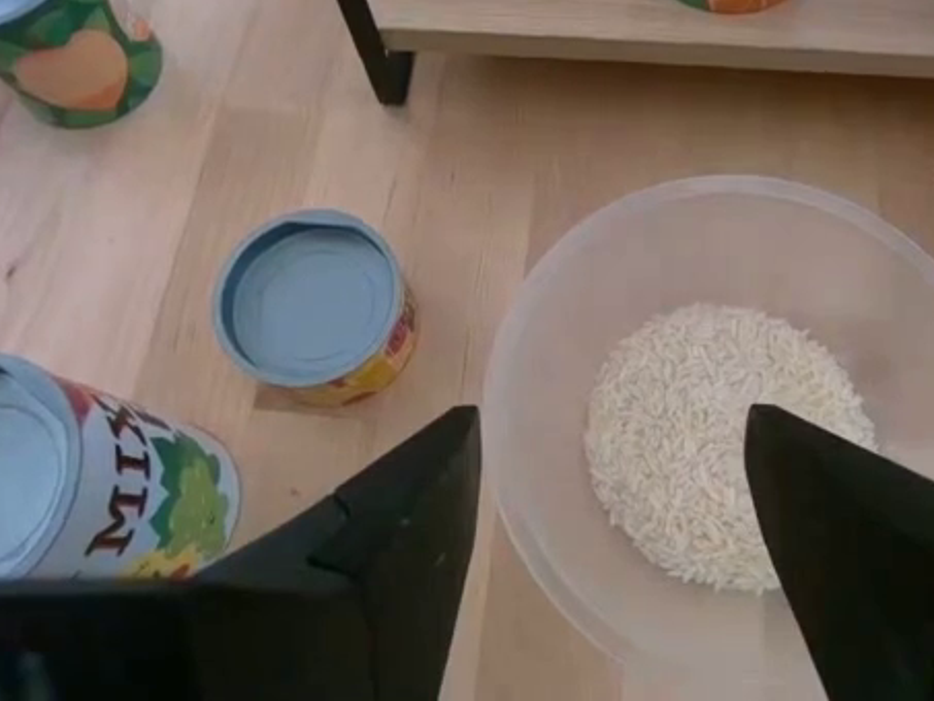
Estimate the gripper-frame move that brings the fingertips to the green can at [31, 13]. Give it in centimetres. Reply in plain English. The move is 20 cm to the left, 8 cm up and 17 cm forward.
